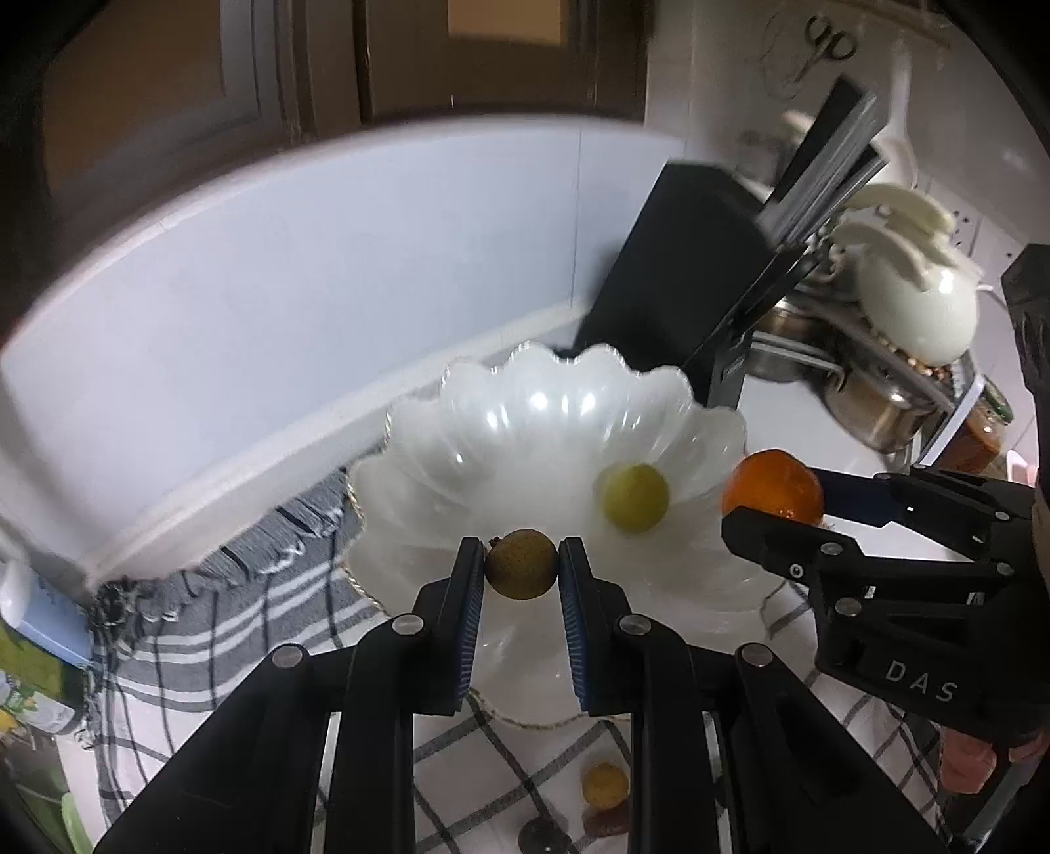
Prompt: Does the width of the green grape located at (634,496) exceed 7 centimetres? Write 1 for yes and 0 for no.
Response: 0

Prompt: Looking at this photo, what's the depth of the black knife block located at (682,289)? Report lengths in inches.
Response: 10.9 inches

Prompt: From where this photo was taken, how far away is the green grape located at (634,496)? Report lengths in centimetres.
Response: 26.1 centimetres

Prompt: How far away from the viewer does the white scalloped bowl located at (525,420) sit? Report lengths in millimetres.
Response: 329 millimetres

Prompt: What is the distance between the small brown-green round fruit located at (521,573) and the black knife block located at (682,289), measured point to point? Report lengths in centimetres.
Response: 25.9 centimetres

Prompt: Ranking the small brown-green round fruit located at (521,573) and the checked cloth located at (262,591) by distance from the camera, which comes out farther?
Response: the checked cloth

